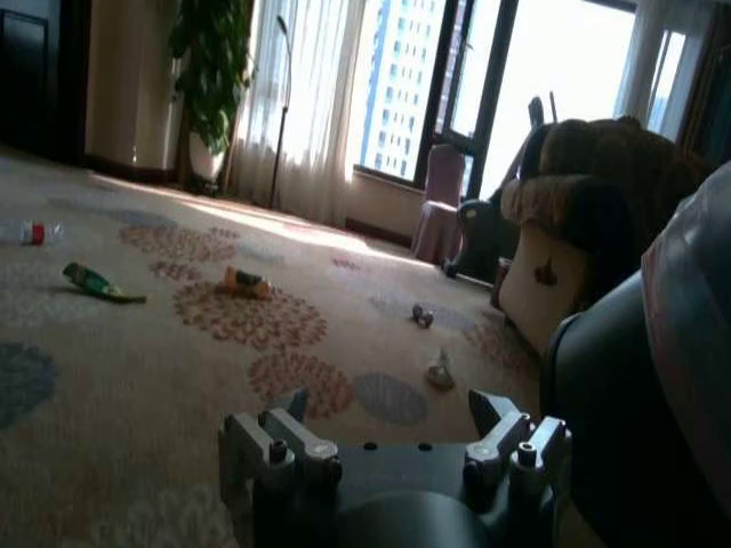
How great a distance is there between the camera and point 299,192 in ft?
12.822

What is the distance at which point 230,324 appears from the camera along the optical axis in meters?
1.250

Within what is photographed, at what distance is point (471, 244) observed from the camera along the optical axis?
3.139 m

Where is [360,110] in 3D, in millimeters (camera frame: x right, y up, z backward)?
(-97, 1335, -3949)

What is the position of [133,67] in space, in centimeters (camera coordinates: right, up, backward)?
(-194.2, 129.1, -304.0)

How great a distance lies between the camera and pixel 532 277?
6.139ft

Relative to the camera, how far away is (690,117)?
344.3 cm

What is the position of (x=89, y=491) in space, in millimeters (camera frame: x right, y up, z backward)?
(-447, -257, -590)

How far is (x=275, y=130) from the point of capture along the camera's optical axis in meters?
3.873

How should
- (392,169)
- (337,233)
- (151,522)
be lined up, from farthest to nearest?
(392,169)
(337,233)
(151,522)

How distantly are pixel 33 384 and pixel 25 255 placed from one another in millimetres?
774

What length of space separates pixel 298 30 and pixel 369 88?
83.3 centimetres

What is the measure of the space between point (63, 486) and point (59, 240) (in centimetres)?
126.3

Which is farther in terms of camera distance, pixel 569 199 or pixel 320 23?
pixel 320 23

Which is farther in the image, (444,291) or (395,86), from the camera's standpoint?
(395,86)

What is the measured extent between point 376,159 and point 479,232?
1.448 m

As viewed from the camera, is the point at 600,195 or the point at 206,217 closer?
the point at 600,195

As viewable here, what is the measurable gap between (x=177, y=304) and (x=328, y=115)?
287.7 centimetres

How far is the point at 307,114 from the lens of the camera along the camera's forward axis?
3836 mm

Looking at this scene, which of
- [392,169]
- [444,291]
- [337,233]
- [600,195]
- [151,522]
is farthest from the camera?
[392,169]

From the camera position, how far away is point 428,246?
11.278 feet

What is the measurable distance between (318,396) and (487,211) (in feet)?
8.057

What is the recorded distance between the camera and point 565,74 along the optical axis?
150.86 inches
